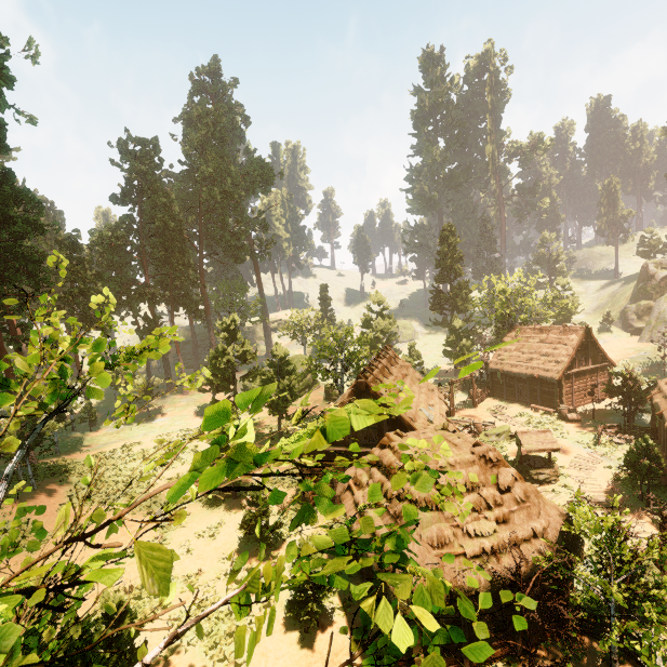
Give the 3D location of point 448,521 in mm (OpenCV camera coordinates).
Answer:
(3721, 6140, 11236)

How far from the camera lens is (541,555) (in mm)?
10869

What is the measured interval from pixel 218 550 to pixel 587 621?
1610 centimetres

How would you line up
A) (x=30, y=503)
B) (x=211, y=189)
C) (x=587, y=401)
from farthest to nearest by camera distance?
(x=211, y=189)
(x=587, y=401)
(x=30, y=503)

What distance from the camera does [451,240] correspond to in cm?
5509

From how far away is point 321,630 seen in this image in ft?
42.9

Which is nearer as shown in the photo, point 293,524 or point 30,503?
point 293,524

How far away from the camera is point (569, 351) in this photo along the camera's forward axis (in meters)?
33.8

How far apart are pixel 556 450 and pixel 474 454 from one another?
1224 centimetres

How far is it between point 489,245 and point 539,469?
222ft

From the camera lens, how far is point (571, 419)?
30487mm

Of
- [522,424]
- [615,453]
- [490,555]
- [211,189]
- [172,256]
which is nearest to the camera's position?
[490,555]

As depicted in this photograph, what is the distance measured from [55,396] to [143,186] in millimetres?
51140

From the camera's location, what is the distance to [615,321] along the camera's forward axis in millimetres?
60424

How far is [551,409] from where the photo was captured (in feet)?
107

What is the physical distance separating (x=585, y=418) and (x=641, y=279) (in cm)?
4239

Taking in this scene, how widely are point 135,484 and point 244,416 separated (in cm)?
1502

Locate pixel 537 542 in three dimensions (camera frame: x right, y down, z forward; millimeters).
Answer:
(6565, 6729, 11130)

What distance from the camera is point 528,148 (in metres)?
79.2

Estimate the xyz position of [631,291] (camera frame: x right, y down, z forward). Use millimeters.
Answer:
(53305, -7458, 62608)

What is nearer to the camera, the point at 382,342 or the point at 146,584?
the point at 146,584

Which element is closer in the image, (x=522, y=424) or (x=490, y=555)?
(x=490, y=555)

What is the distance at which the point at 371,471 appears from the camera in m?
14.4
